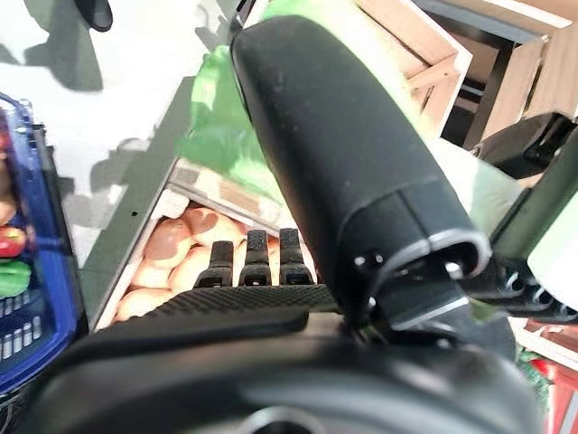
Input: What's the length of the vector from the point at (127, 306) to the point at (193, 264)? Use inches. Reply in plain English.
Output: The point at (193, 264) lies at a distance from the point at (127, 306) of about 3.5 in.
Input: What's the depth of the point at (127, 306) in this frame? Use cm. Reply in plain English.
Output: In this image, the depth of the point at (127, 306) is roughly 34.1 cm.
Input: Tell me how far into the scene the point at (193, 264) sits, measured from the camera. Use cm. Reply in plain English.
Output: The point at (193, 264) sits 36.7 cm from the camera.
